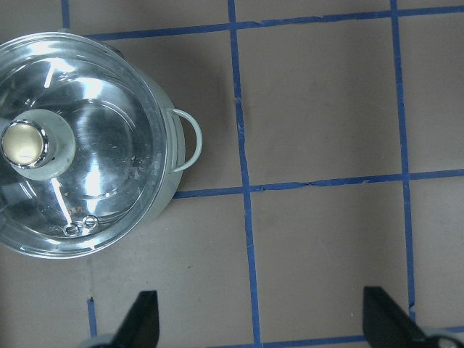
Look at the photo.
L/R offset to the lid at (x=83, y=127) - 0.205 m to the left.
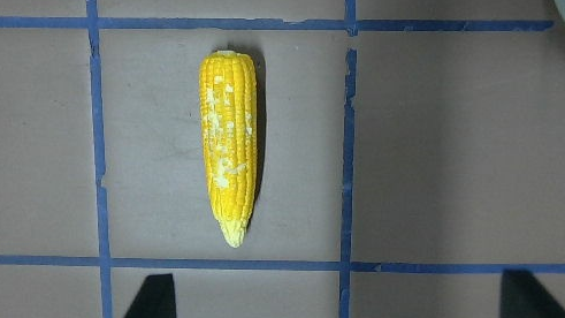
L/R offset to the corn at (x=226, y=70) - 0.070 m to the left.
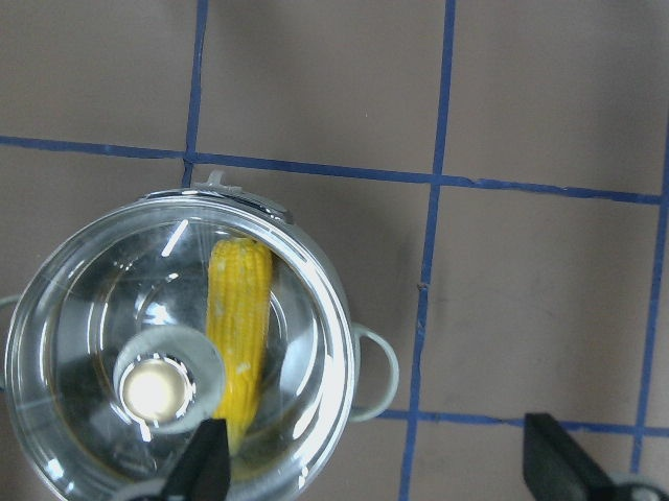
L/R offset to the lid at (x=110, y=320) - 0.208 m to the left.
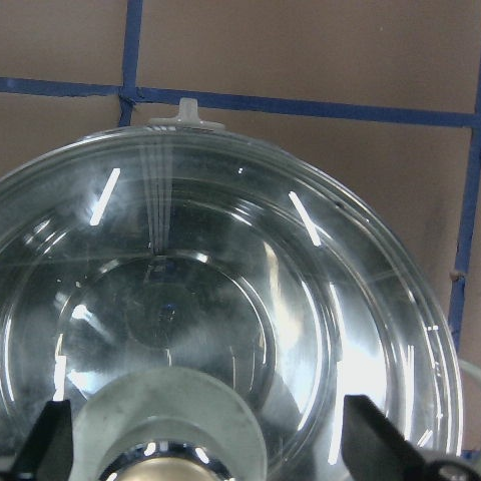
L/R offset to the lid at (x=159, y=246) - 0.018 m to the left.
